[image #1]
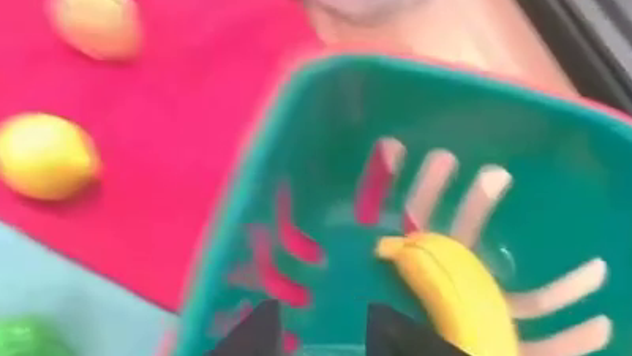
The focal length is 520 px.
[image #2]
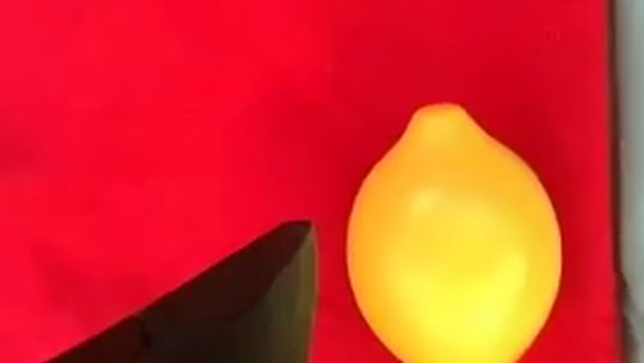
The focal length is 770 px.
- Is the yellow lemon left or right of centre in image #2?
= right
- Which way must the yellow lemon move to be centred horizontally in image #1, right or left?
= right
